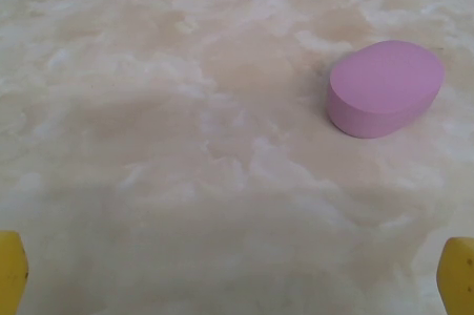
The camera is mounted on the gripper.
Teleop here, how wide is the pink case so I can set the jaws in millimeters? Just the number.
60
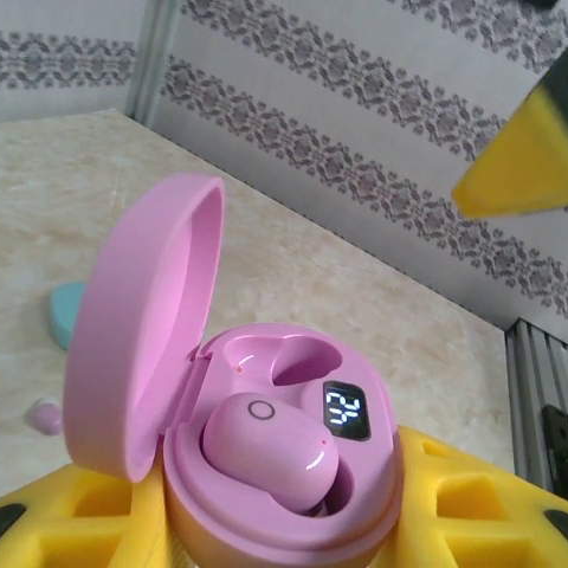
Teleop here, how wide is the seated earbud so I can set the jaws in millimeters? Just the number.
14
